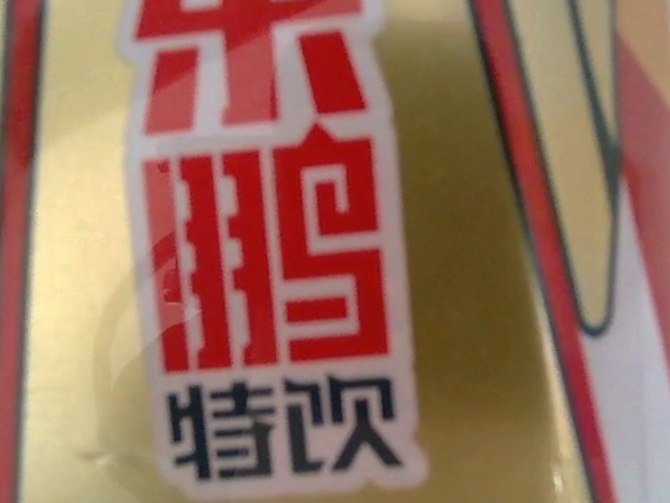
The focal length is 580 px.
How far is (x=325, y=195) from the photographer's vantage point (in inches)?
1.84

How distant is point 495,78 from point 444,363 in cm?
2.3

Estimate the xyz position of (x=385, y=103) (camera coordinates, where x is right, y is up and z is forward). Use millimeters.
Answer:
(4, 12, 47)

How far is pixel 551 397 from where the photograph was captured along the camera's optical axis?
0.045m

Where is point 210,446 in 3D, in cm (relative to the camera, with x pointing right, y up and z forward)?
(-1.0, -1.6, 4.7)

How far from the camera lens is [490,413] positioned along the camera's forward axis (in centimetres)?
4.6

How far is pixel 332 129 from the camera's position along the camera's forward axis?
1.85 inches

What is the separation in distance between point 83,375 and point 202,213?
1.7 cm

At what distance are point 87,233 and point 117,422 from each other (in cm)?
1.6

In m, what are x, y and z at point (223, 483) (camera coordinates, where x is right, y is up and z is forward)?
(-0.009, -0.019, 0.047)

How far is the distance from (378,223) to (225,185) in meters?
0.013

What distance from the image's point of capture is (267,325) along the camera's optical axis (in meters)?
0.047

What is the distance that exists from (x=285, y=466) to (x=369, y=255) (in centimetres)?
1.8

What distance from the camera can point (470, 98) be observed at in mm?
46

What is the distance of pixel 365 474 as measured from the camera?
0.046 meters

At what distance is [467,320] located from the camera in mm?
46

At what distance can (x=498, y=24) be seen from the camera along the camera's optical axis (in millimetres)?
46

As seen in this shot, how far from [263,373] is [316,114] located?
2.1cm
